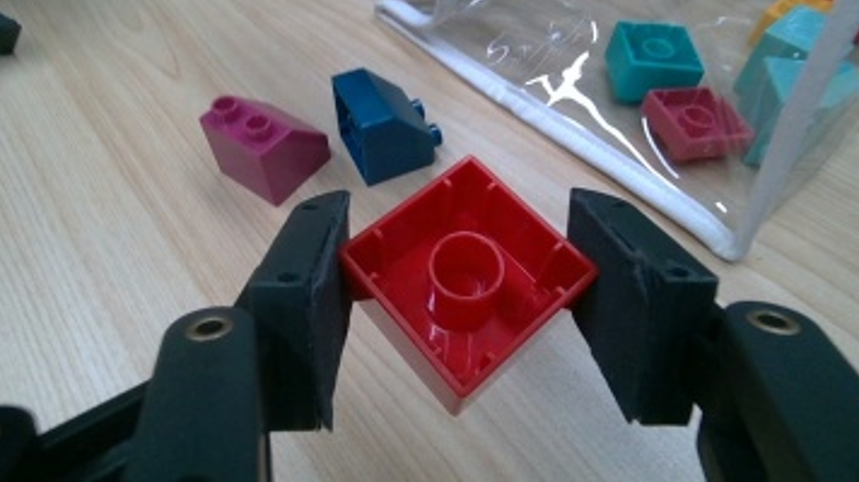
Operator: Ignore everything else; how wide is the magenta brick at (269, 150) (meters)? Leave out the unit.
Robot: 0.043
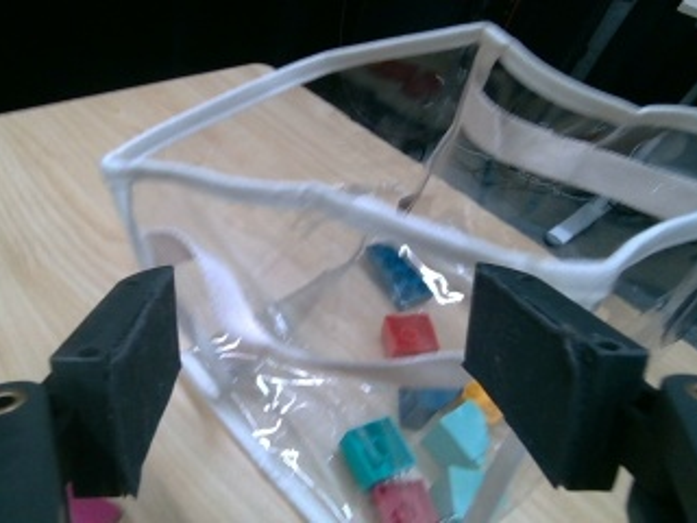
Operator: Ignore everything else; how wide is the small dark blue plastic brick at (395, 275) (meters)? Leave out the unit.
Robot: 0.030
